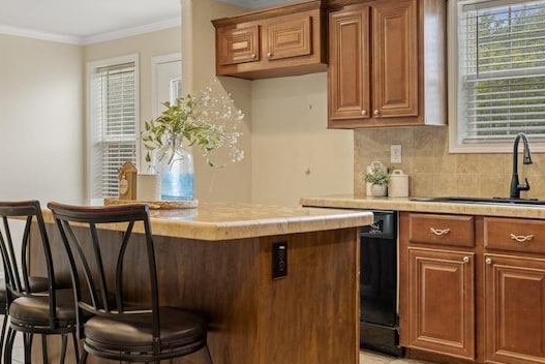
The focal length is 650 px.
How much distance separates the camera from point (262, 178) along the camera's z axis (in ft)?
17.3

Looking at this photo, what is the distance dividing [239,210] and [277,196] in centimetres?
260

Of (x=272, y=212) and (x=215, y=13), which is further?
(x=215, y=13)

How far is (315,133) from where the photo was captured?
4.90 meters

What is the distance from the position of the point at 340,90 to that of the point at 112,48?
315 cm

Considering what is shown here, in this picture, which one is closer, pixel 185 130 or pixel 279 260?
pixel 279 260

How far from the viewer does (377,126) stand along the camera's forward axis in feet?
13.7

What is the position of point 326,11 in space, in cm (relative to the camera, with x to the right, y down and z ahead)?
(37, -116, 442)

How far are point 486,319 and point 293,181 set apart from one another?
6.66 feet

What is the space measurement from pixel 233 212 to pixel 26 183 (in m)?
4.54

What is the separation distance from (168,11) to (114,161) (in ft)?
5.90

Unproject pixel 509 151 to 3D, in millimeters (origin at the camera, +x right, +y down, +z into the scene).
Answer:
(1424, -184, 3929)

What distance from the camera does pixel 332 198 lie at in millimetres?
4081

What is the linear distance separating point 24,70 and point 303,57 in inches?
129

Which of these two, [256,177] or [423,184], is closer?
[423,184]

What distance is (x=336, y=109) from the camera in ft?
14.3

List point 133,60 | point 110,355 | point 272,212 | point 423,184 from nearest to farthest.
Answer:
point 110,355, point 272,212, point 423,184, point 133,60

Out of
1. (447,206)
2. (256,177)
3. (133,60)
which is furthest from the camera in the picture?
(133,60)

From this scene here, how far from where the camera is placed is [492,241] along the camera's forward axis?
340 centimetres

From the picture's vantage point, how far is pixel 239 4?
5.14 metres

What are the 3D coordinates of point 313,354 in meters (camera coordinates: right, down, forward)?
(0.15, 0.62, 2.35)

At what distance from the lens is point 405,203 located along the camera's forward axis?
3679 mm

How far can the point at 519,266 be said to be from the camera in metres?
3.32
